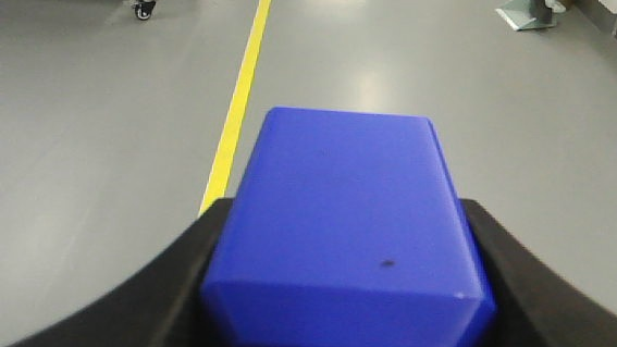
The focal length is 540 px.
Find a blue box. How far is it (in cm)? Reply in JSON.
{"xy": [346, 276], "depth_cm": 9.0}
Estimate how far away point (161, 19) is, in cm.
241.4
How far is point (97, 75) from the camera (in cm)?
198.2
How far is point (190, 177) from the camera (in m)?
1.573
